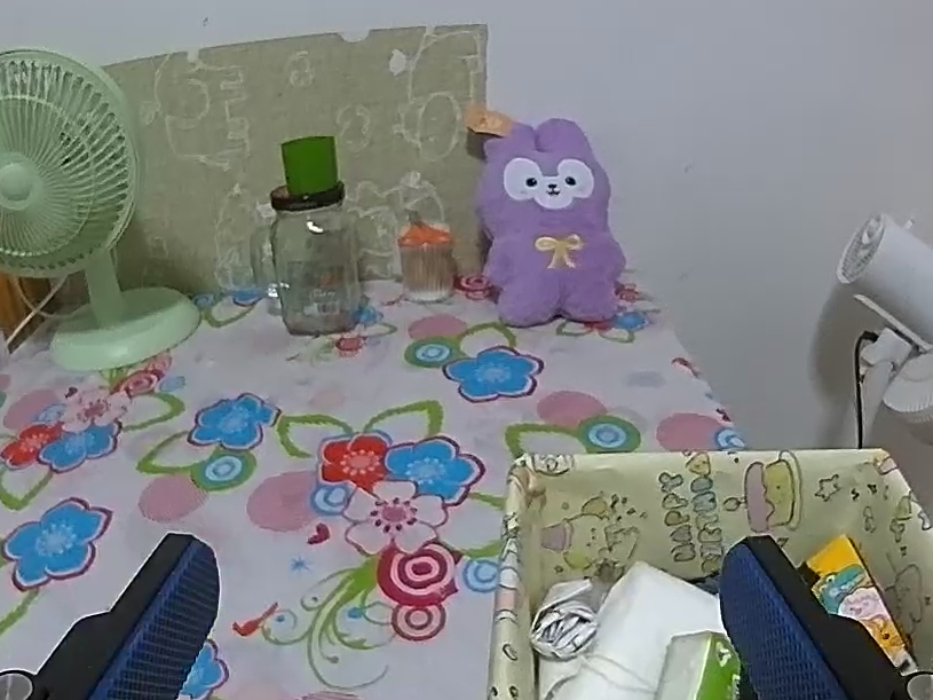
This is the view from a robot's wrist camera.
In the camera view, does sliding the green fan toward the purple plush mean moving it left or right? Right
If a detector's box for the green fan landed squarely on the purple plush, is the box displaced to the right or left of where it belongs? Right
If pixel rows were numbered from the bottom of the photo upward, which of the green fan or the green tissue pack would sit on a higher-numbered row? The green fan
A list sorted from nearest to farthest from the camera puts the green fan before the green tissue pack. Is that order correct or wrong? Wrong
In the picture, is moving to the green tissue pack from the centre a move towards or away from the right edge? Towards
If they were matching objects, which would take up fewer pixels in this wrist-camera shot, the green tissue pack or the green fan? The green fan
